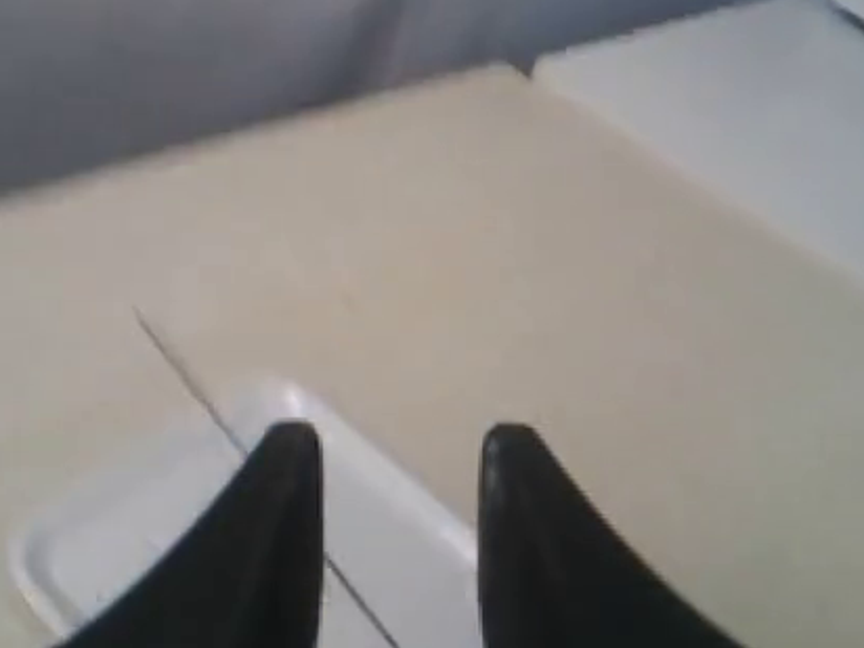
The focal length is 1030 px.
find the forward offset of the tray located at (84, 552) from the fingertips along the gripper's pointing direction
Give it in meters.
0.292

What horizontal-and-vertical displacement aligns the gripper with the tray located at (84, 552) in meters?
0.144 left, 0.238 down

